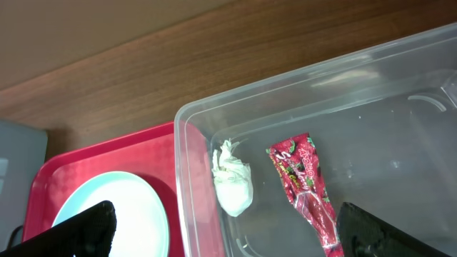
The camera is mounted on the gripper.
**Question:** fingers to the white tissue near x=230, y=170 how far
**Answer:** About 181 millimetres

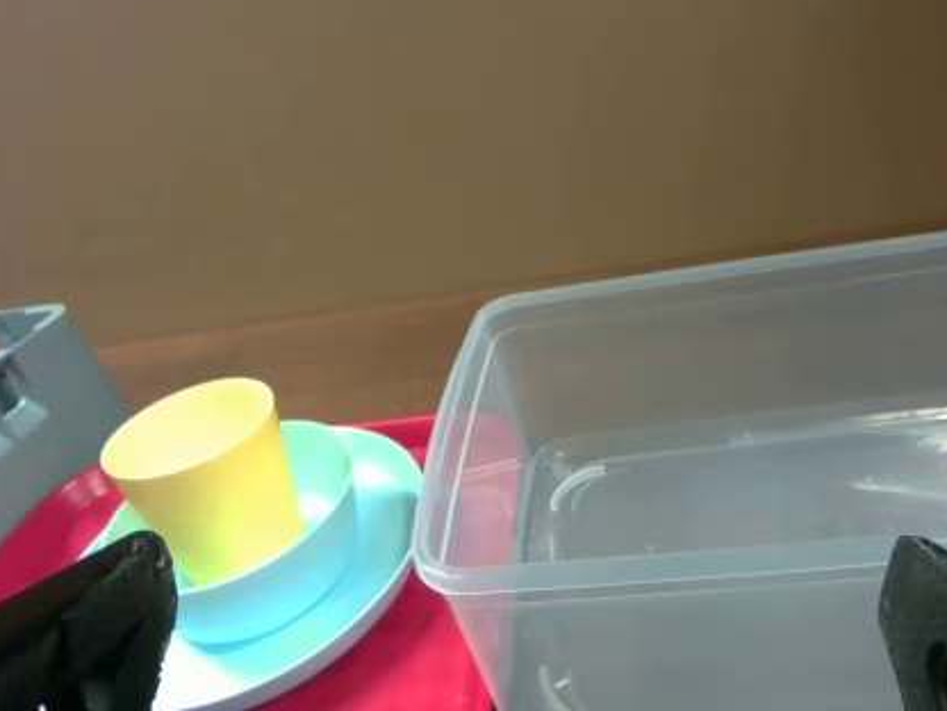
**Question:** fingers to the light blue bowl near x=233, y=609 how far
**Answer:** About 270 millimetres

